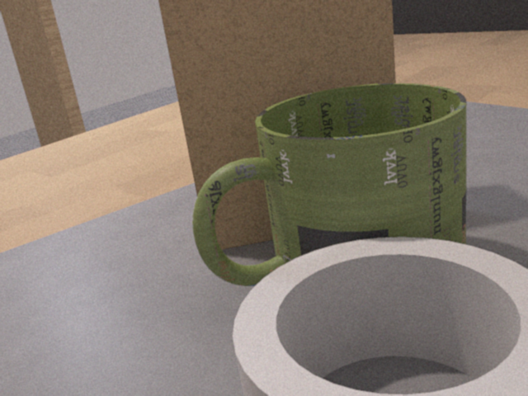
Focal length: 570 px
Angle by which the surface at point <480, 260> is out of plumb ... 90°
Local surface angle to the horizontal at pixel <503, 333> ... 90°
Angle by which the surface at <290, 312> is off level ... 90°
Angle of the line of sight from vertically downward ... 68°
